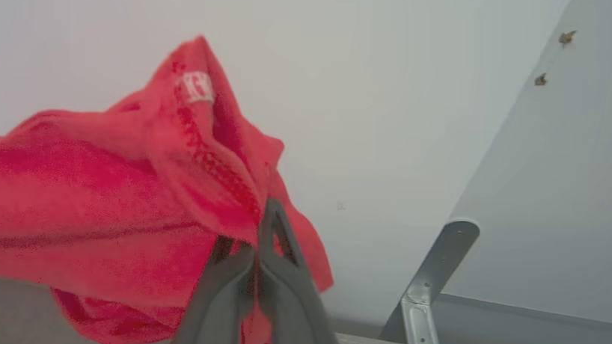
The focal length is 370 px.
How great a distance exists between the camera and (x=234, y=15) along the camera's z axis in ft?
0.901

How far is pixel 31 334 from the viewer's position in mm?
169

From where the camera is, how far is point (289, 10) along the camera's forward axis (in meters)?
0.271

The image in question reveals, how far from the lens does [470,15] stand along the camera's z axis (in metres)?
0.271

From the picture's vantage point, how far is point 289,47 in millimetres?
292

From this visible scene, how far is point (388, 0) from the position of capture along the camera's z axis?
0.265m

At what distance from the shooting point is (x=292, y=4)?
0.881 feet

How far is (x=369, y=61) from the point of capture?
298 millimetres
